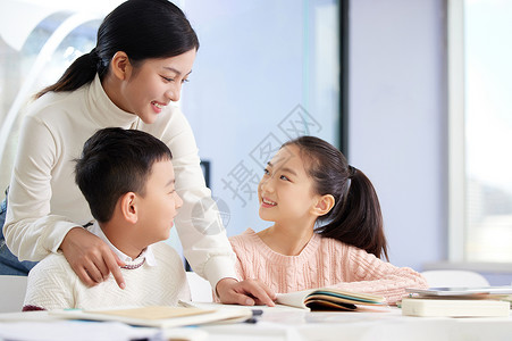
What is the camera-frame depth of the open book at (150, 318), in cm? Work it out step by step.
Edges: (56, 316), (251, 316)
True span across the view ≈ 28.9 cm
Span in the image = 251 − 56 = 195 px
Focal length ≈ 1480 px
Distance = focal length × true span ÷ span in the image = 1480 × 28.9 ÷ 195 = 219.3 cm
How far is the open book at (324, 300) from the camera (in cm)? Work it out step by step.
Edges: (276, 298), (384, 301)
True span across the view ≈ 18.1 cm
Span in the image = √((384 − 276)² + (301 − 298)²) = 108 px
Distance = focal length × true span ÷ span in the image = 1480 × 18.1 ÷ 108 = 248.0 cm
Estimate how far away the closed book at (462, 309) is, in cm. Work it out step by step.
Edges: (401, 307), (510, 309)
True span across the view ≈ 17.6 cm
Span in the image = √((510 − 401)² + (309 − 307)²) = 109 px
Distance = focal length × true span ÷ span in the image = 1480 × 17.6 ÷ 109 = 239.0 cm
